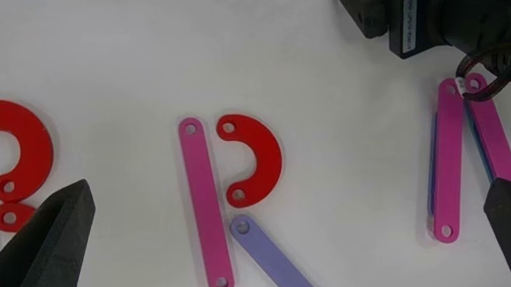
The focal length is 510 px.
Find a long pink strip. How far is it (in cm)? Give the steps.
Pixel: (447, 153)
Endpoints: (443, 242), (450, 78)
Span in the image = sqrt((450 - 443)^2 + (242 - 78)^2) = 164 px
True span ≈ 13.1 cm
Distance from the camera = focal length * true span / span in the image = 510 * 13.1 / 164 = 40.7 cm
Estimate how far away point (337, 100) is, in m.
0.393
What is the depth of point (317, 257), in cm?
37.3
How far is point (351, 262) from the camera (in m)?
0.377
